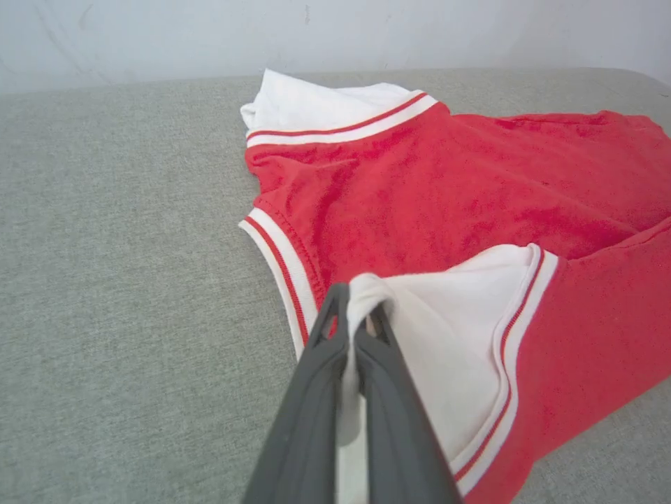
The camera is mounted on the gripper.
1. In three-dimensional space, how far apart are the spot at pixel column 635, row 216 and the spot at pixel column 36, row 355?
A: 39.1 cm
B: 58.4 cm
C: 17.5 cm
D: 26.2 cm
A: 39.1 cm
2. What depth does the camera see the spot at pixel column 36, row 355 at?
A: 8.8 cm
B: 56.8 cm
C: 16.4 cm
D: 30.5 cm
C: 16.4 cm
3. Which object lies further away from the lens, the spot at pixel column 428, row 21 or the spot at pixel column 388, row 225?
A: the spot at pixel column 388, row 225
B: the spot at pixel column 428, row 21
B: the spot at pixel column 428, row 21
4. Tell me how far into the scene the spot at pixel column 635, row 216 sits, measured from the camera.
A: 25.2 cm
B: 12.9 cm
A: 25.2 cm
5. Tell me the distance between the camera and the spot at pixel column 523, row 178.
A: 86.4 cm
B: 46.6 cm
C: 25.2 cm
C: 25.2 cm
6. Report the depth value at the spot at pixel column 220, row 201.
A: 42.4 cm
B: 22.1 cm
C: 11.5 cm
D: 81.3 cm
B: 22.1 cm
